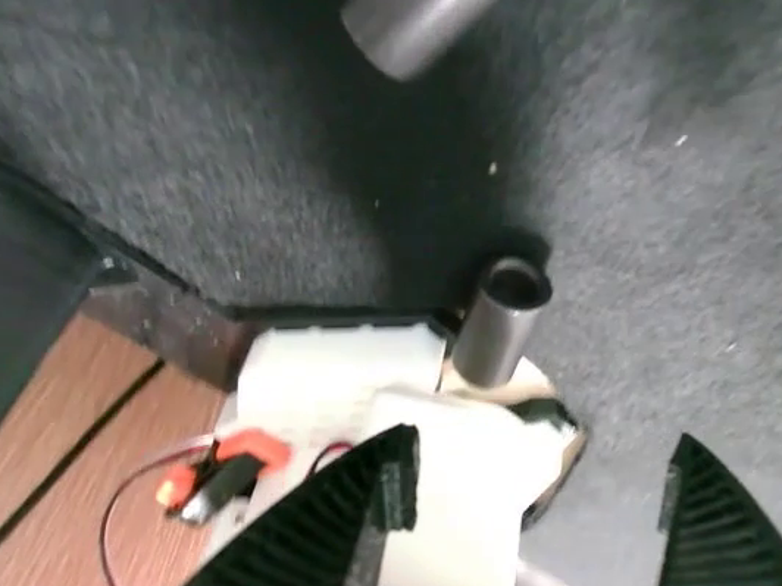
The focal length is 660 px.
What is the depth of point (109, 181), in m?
0.156
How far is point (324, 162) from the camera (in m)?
0.144
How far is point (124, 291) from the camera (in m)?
0.185
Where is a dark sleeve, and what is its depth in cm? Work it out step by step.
Pixel: (499, 319)
Edges: (469, 309), (527, 337)
Size in pixels = sqrt((527 - 469)^2 + (337 - 309)^2) = 64 px
Physical size: about 1.6 cm
Distance from the camera = focal length * physical size / size in pixels = 660 * 1.6 / 64 = 16.5 cm
